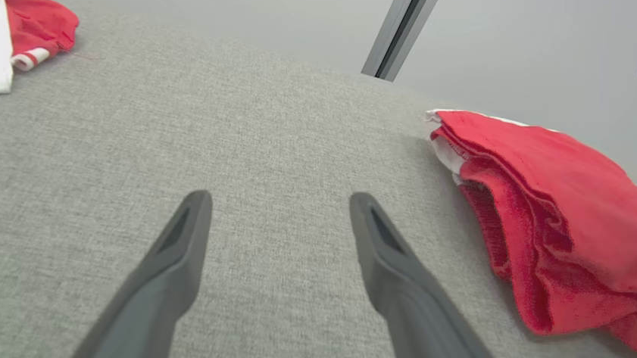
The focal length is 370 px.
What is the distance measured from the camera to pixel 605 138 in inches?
31.85

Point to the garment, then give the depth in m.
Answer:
(581, 218), 0.200 m

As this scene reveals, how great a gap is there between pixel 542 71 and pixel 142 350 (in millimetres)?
825

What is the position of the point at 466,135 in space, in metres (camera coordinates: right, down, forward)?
(0.094, -0.028, 0.242)

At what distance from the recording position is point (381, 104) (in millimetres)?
318

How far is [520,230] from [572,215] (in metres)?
0.026

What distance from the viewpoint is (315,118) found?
0.876 feet

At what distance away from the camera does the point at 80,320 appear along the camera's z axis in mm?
121

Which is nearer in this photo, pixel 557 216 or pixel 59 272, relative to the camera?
pixel 59 272

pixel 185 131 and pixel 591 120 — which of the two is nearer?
pixel 185 131

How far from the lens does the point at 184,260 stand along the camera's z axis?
80 millimetres

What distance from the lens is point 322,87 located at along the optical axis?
0.317 metres

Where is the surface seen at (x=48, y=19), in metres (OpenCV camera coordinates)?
(-0.180, -0.107, 0.230)

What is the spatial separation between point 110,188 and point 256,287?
3.18 inches

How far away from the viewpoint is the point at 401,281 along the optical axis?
0.254 feet

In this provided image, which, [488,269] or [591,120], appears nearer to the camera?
[488,269]

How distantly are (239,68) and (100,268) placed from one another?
0.203 m

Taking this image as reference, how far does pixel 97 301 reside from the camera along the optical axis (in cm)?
12.7
